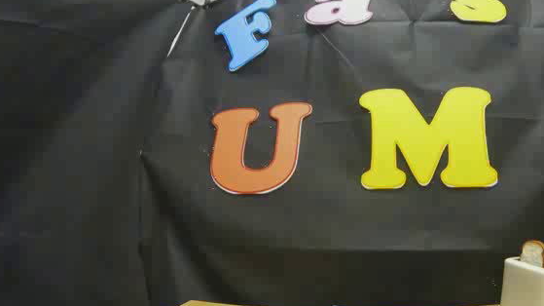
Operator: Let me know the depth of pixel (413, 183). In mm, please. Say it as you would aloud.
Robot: six hundred thirty-six millimetres
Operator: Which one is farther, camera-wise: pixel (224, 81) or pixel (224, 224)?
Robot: pixel (224, 81)
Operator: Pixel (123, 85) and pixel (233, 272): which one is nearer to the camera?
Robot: pixel (233, 272)
